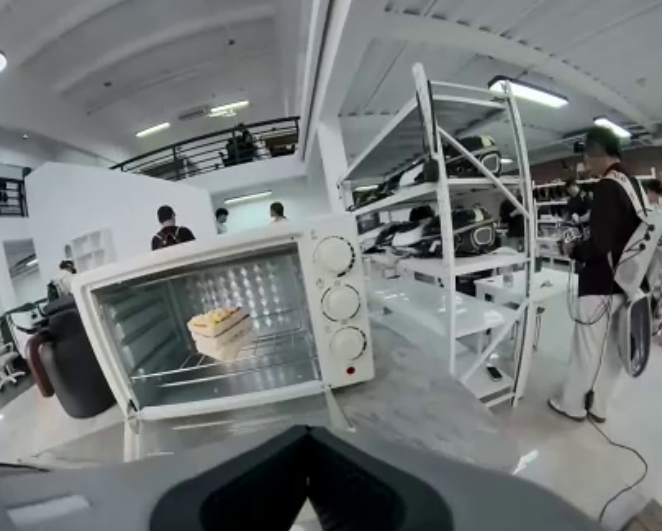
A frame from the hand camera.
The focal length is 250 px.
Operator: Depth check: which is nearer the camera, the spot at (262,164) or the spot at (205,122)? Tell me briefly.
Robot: Closer: the spot at (262,164)
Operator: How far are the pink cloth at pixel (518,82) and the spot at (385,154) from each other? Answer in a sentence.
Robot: This image doesn't seem to have a pink cloth in it.
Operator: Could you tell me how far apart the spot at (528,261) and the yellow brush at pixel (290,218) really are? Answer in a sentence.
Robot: I can't spot any yellow brush.
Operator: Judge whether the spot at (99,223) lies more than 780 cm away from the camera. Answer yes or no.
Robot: no
